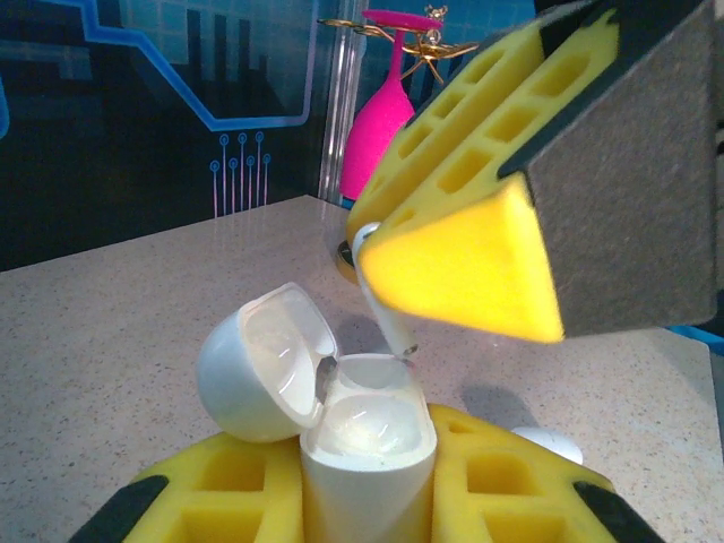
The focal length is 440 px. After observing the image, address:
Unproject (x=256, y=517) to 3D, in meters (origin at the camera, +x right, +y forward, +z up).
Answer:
(-0.013, 0.055, -0.031)

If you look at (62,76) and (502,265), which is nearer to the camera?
(502,265)

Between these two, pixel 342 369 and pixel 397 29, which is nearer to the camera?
pixel 342 369

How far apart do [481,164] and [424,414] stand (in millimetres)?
46

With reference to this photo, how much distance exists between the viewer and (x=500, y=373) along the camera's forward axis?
0.46 meters

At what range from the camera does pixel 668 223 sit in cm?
7.2

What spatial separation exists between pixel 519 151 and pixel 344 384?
0.05 m

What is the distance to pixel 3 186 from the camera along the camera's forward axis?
0.47m

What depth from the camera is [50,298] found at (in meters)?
0.46

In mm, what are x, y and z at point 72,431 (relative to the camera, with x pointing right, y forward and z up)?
(-213, 321, -118)

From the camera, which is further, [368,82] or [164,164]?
[368,82]

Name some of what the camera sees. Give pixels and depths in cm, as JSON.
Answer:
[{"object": "earbud", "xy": [390, 324], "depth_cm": 9.9}, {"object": "case", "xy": [368, 447], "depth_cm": 6.3}]

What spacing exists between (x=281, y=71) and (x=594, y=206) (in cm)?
75.3

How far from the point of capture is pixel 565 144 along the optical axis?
0.06 metres

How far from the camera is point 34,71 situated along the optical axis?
18.00 inches

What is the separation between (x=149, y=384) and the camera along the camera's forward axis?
374mm

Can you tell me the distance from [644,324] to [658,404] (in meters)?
0.46

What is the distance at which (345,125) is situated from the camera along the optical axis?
2.828 feet
